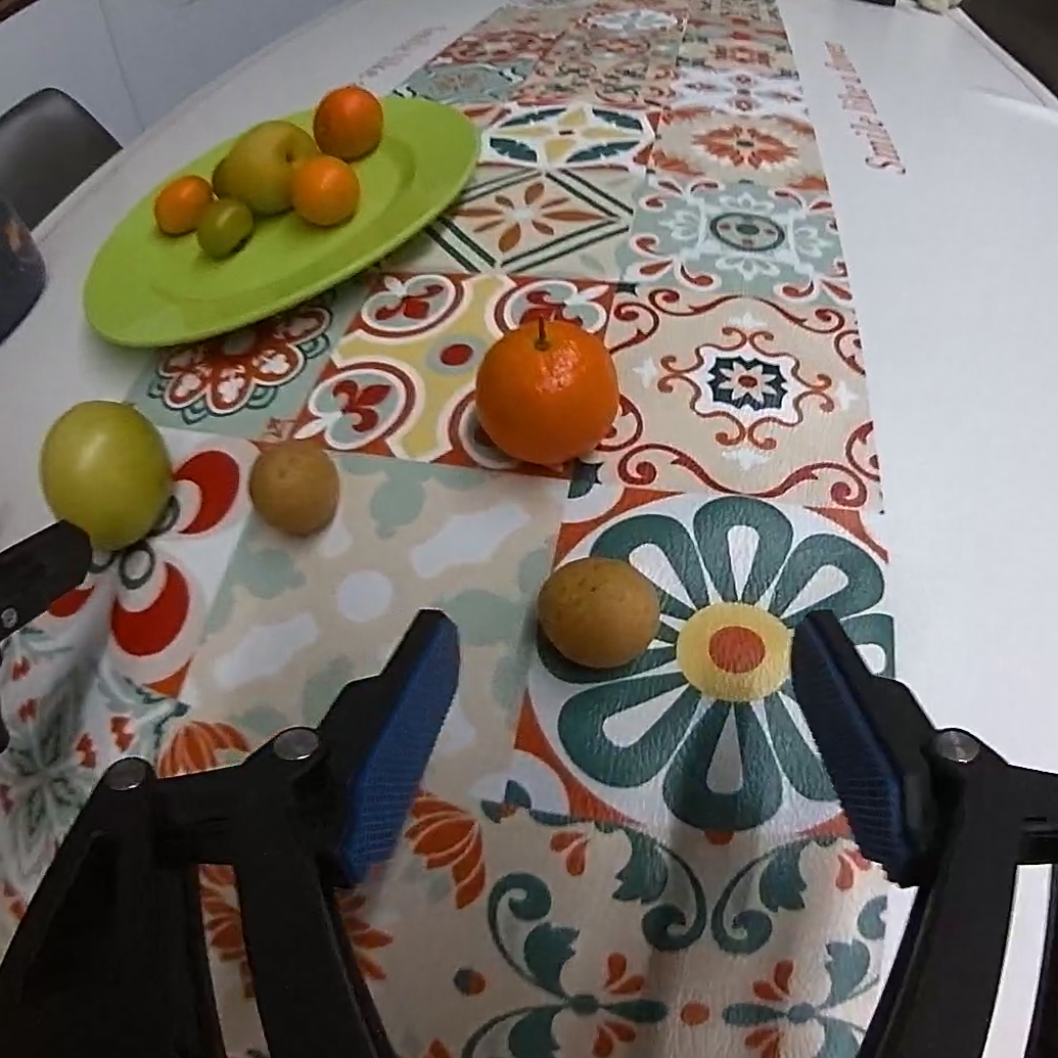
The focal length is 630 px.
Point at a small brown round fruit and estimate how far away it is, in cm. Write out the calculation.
Location: (595, 605)
Endpoints: (557, 569), (640, 653)
Span in the image = √((640 − 557)² + (653 − 569)²) = 118 px
Physical span ≈ 2.7 cm
Depth = focal length × physical span ÷ span in the image = 630 × 2.7 ÷ 118 = 14.4 cm
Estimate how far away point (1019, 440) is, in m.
0.191
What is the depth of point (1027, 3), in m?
0.533
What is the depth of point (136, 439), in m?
0.155
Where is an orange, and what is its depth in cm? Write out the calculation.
Location: (544, 394)
Endpoints: (482, 425), (612, 360)
Span in the image = √((612 − 482)² + (425 − 360)²) = 145 px
Physical span ≈ 4.0 cm
Depth = focal length × physical span ÷ span in the image = 630 × 4.0 ÷ 145 = 17.4 cm
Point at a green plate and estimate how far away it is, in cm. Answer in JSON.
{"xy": [152, 287], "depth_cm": 23.4}
